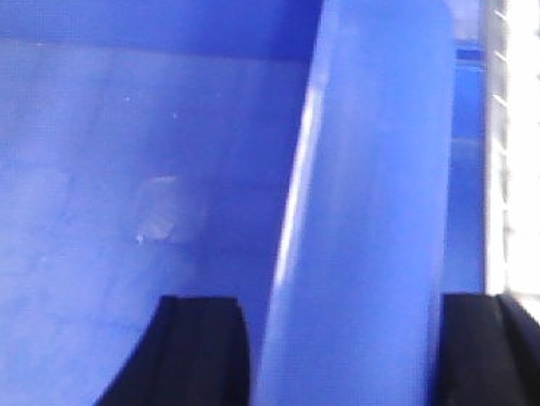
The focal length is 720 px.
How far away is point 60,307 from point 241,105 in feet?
0.36

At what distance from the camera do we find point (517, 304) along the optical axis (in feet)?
0.35

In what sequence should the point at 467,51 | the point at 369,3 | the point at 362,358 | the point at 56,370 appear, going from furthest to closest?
the point at 467,51, the point at 56,370, the point at 369,3, the point at 362,358

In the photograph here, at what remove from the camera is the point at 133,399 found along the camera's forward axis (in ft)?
0.29

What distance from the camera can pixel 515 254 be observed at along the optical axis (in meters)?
0.36

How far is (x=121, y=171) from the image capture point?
0.30 metres

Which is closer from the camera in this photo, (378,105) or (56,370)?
(378,105)

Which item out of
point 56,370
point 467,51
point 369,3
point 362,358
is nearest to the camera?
point 362,358

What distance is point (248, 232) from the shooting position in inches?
11.19

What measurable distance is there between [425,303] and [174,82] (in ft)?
0.76

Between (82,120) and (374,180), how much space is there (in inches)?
8.76

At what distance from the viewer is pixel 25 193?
0.30 meters

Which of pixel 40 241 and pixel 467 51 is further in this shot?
pixel 467 51

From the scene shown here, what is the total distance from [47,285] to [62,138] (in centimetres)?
6.3

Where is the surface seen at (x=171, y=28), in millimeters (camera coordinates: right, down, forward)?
(-38, -68, 281)

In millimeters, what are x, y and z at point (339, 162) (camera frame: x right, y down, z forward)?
(11, -6, 114)

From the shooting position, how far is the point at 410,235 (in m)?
0.11

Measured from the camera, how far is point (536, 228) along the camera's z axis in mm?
368

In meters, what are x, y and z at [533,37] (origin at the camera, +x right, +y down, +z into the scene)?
(0.166, -0.104, 0.441)

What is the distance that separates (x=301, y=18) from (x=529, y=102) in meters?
0.17

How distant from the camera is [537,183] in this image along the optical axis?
38.2cm

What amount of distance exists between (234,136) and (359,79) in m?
0.20

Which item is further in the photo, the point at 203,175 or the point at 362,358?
the point at 203,175
